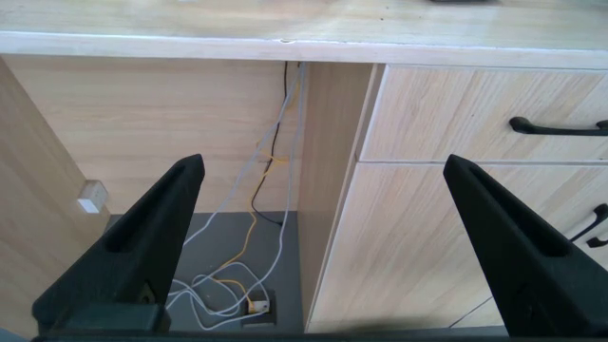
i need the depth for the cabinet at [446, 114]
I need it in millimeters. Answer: about 320 millimeters
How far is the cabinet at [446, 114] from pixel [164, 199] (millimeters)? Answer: about 301 millimeters
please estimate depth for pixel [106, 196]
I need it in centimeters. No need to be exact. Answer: about 112 centimeters
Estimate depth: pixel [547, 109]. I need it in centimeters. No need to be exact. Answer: about 32 centimeters
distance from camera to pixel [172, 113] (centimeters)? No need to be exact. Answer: about 89 centimeters
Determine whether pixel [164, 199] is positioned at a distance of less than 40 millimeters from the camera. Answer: no
